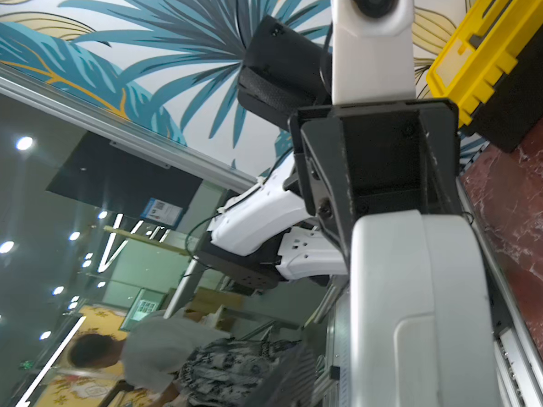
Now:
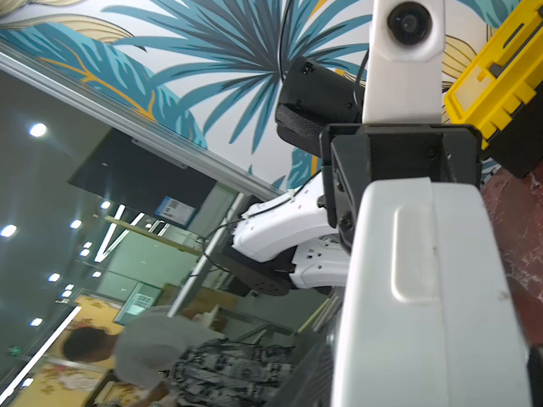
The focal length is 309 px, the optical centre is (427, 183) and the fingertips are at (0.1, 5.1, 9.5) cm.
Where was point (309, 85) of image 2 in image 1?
[277, 50]
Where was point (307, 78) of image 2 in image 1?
[276, 41]
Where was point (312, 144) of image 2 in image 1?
[281, 117]
